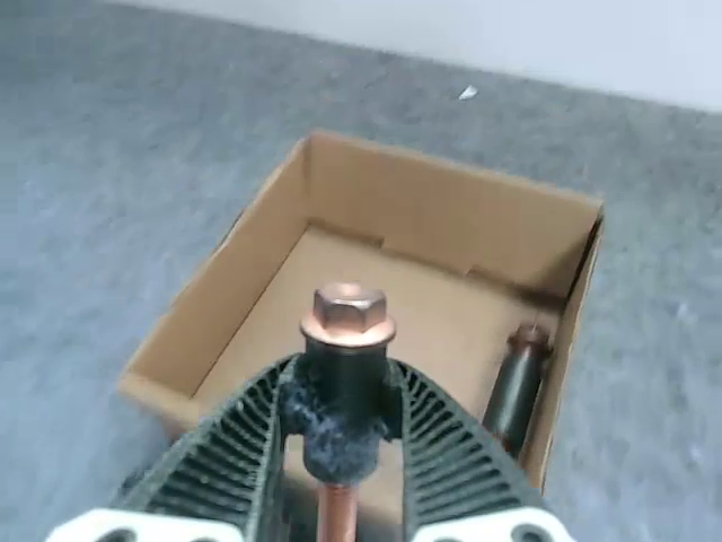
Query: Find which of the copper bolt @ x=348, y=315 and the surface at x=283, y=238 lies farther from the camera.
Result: I think the surface at x=283, y=238.
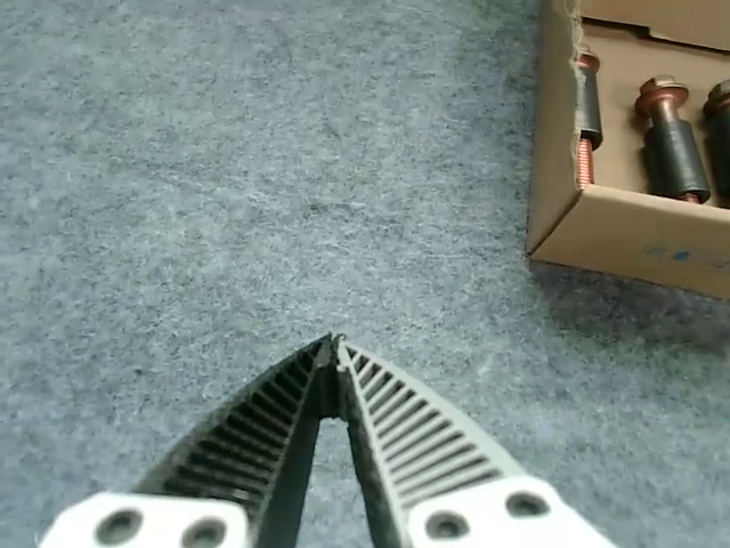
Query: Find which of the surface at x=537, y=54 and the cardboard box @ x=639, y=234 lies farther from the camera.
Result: I think the surface at x=537, y=54.
